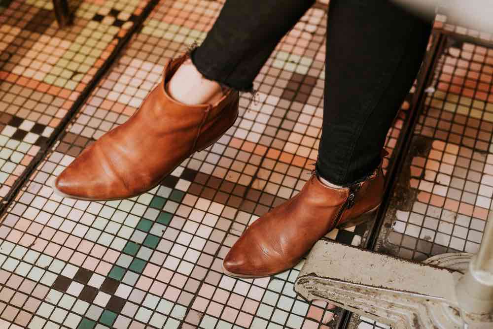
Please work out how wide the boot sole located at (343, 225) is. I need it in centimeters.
10 centimeters
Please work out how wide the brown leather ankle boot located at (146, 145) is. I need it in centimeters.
9 centimeters
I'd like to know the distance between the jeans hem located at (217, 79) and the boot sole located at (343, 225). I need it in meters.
0.33 meters
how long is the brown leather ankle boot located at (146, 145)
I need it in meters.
0.27 meters
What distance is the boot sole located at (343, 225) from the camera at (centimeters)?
111 centimeters
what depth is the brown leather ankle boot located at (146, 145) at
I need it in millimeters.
990 millimeters
